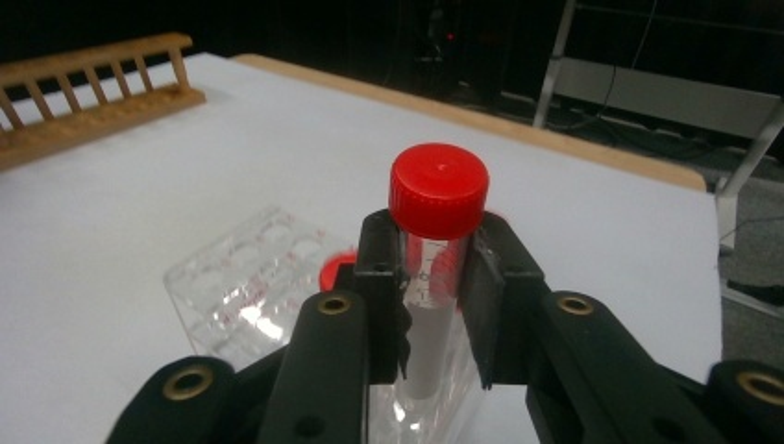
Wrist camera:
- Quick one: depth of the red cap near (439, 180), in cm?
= 8.2
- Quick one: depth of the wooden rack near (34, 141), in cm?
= 42.2
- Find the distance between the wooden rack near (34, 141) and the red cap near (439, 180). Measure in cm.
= 52.1
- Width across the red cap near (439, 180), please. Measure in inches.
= 0.8
